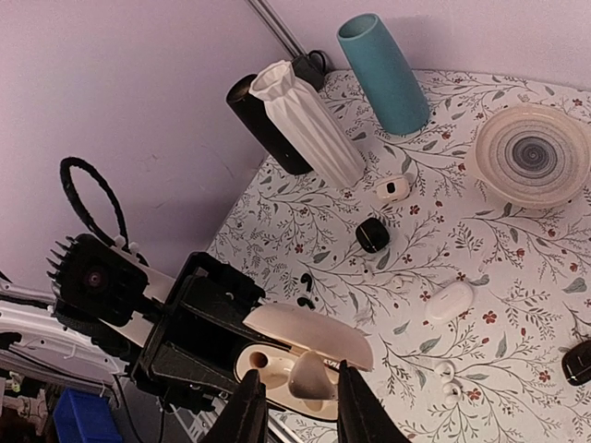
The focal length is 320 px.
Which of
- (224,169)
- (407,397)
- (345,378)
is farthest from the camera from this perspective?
(224,169)

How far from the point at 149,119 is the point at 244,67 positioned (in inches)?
10.40

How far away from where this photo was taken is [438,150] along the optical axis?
0.477 m

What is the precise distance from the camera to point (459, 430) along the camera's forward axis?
0.276m

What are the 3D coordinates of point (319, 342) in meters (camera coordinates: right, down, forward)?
(0.008, 0.043, 0.104)

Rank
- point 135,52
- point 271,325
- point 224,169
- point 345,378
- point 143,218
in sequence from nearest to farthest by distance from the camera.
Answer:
point 345,378, point 271,325, point 135,52, point 143,218, point 224,169

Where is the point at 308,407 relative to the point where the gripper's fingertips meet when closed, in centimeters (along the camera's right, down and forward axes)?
(0.3, 2.0, 1.3)

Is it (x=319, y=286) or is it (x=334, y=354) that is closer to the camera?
(x=334, y=354)

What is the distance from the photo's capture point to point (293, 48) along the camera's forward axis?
2.458ft

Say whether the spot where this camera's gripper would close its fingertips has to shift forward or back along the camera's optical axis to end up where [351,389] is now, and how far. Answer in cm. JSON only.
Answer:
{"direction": "back", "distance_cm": 1.7}

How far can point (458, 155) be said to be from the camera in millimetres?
452

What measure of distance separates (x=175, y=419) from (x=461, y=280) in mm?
569

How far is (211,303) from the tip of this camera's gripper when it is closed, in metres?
0.085

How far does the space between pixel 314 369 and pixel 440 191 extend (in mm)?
415

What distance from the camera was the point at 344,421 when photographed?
2.91 inches

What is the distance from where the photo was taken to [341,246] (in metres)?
0.500

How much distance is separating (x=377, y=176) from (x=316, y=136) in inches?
5.57

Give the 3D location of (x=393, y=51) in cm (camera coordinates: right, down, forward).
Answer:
(14.5, -25.0, 40.7)

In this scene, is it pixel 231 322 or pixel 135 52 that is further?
pixel 135 52

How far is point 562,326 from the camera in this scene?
262 millimetres

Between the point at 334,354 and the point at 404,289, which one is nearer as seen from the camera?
the point at 334,354

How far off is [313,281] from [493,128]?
0.384 meters

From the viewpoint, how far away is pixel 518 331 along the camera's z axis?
294 millimetres

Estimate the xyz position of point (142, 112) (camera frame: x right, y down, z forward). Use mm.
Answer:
(-318, -222, 573)

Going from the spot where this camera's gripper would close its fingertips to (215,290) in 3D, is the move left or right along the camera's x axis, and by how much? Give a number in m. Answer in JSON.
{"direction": "left", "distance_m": 0.047}

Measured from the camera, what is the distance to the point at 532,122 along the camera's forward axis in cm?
38.3

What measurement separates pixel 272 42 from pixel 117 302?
0.767 metres
